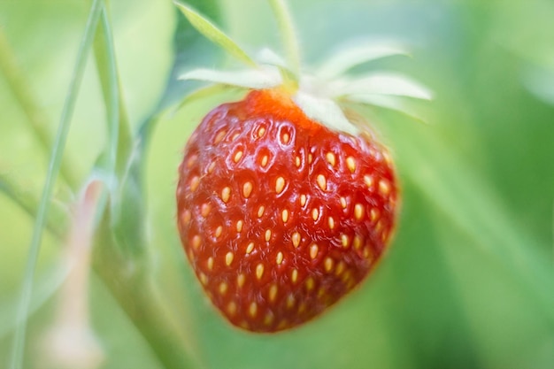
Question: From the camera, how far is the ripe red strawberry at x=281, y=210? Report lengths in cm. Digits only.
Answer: 8.9

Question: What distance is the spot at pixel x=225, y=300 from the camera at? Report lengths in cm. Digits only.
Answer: 9.4

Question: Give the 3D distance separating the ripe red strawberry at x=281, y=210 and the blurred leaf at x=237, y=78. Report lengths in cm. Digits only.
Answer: 1.3

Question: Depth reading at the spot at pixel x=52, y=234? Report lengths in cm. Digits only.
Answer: 9.6

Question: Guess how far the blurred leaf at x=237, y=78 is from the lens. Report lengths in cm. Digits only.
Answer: 8.8

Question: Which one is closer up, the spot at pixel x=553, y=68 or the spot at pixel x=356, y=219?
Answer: spot at pixel x=356, y=219

